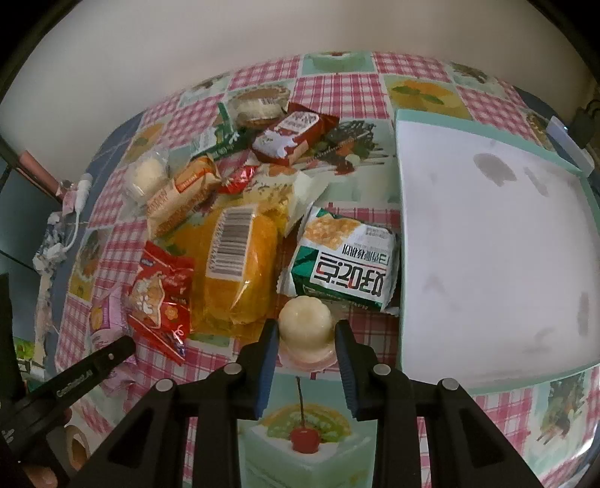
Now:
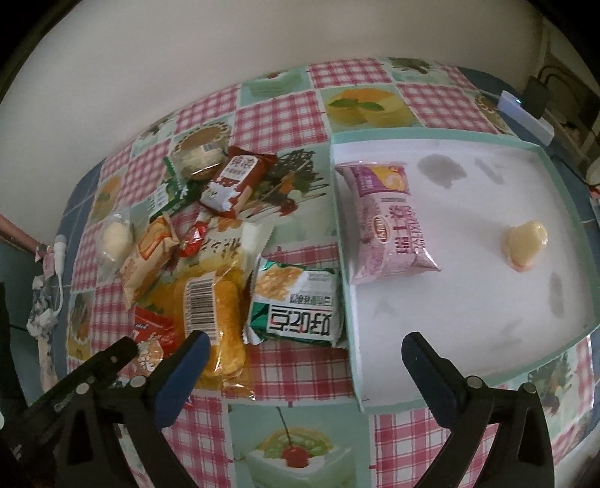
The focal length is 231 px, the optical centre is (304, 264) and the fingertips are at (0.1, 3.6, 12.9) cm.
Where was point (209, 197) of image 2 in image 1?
[263, 142]
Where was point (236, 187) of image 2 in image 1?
[294, 138]
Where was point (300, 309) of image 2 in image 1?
[352, 262]
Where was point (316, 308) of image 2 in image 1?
[370, 264]
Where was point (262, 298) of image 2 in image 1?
[311, 243]
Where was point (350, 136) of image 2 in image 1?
[414, 116]
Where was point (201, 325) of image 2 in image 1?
[228, 255]
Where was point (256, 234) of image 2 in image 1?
[309, 185]
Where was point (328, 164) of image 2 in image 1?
[389, 137]
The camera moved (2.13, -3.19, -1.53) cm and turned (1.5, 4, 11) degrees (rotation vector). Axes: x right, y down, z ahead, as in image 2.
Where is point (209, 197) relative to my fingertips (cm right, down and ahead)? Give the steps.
In image 1: (263, 142)
Lens distortion: too large to triangulate
Estimated depth ≈ 20.5 cm
Right of the camera ≈ -9.2 cm
Down from the camera ≈ -6.5 cm
From the fingertips = (right, down, depth) − fingertips = (-9.2, -6.5, 20.5) − (0.1, 3.6, 12.9) = (-9.3, -10.1, 7.6) cm
Between the fingers? no
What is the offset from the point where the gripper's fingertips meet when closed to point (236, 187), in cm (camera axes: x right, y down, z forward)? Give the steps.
In image 1: (294, 138)
Lens distortion: too large to triangulate
Estimated depth ≈ 20.3 cm
Right of the camera ≈ -6.4 cm
Down from the camera ≈ -7.3 cm
From the fingertips = (right, down, depth) − fingertips = (-6.4, -7.3, 20.3) − (0.1, 3.6, 12.9) = (-6.5, -10.9, 7.4) cm
Between the fingers? no
